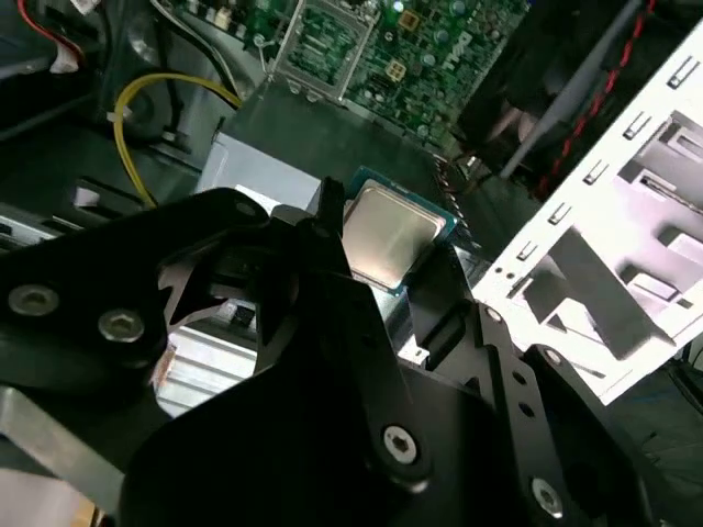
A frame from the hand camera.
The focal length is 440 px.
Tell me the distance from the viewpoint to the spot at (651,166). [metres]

0.352 metres.

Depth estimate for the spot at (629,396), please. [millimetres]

I'd say 1787 millimetres.

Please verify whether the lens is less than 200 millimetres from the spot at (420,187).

No.

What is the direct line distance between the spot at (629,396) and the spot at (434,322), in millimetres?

Estimated: 2081 millimetres.

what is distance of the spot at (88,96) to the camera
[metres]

I'd say 0.312 metres.

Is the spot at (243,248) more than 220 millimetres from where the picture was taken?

No.

